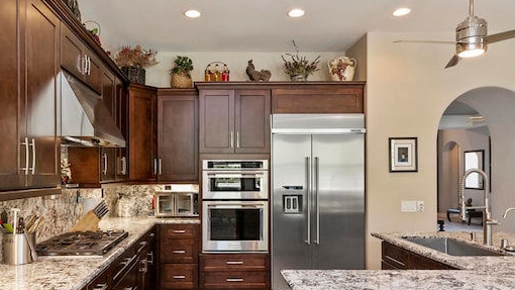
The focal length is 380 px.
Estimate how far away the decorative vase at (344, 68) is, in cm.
445.3
